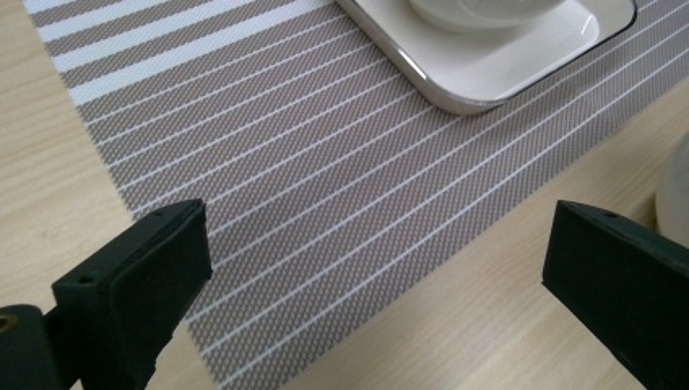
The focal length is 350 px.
**Work out how far pixel 21,65 is from pixel 285,359. I need it in cm.**
18.7 centimeters

**What is the depth value of pixel 54,82 (cm)?**
16.8 centimeters

**Is pixel 21,65 in front of pixel 272,277, as seen from the camera? True or false?**
False

**Distance, pixel 272,277 to pixel 179,346 (cm)?**
4.1 centimeters

**whats closer to the camera pixel 285,359 or pixel 338,129**
Pixel 285,359

